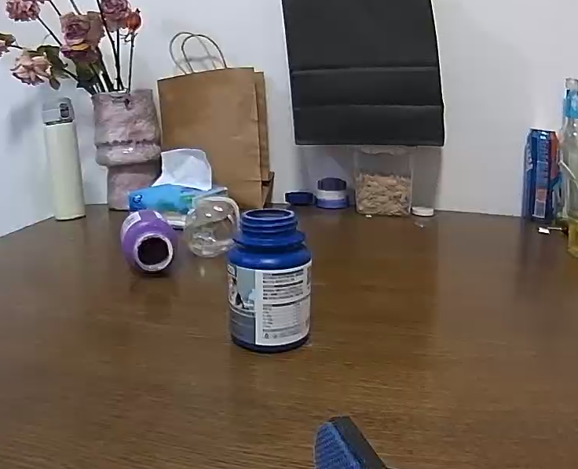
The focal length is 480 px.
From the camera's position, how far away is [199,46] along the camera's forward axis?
0.890 m

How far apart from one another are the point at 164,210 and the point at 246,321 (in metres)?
0.421

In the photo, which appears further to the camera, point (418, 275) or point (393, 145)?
point (393, 145)

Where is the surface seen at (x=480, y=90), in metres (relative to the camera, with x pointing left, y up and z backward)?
(-0.365, 0.264, -0.820)

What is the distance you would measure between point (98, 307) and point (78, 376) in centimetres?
13.0

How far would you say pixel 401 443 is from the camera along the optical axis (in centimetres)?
24.8

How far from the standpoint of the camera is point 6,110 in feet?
3.286

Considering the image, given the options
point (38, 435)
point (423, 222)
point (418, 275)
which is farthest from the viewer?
point (423, 222)

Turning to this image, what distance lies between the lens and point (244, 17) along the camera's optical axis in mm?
861

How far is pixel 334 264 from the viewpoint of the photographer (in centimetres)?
55.9

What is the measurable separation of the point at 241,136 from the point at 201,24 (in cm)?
24.8

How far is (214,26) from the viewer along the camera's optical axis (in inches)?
34.47

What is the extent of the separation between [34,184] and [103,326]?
81.4 centimetres

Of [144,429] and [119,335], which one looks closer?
[144,429]

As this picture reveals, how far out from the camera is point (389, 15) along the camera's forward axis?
27.59 inches

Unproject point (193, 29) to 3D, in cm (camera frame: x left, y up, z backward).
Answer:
(16.6, 40.8, -88.2)

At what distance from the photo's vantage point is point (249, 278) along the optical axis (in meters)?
0.336

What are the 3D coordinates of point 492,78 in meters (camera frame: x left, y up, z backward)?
(-0.389, 0.287, -0.808)

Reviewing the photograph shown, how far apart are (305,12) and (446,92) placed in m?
0.290

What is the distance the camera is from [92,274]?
0.527 meters

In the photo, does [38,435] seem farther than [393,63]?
No

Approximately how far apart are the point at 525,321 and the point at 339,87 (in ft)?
1.578

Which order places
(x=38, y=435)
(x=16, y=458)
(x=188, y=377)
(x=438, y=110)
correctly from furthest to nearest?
(x=438, y=110)
(x=188, y=377)
(x=38, y=435)
(x=16, y=458)
